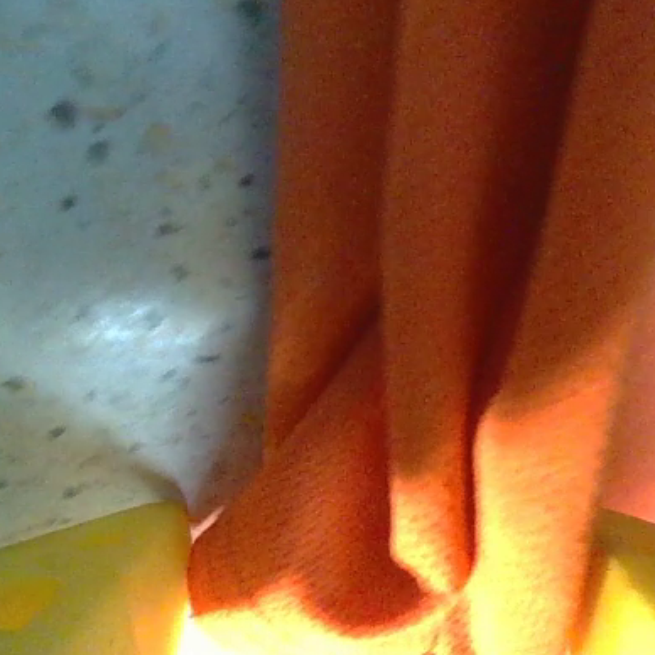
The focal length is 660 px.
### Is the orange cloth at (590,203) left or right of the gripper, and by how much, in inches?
right: 0.9 inches

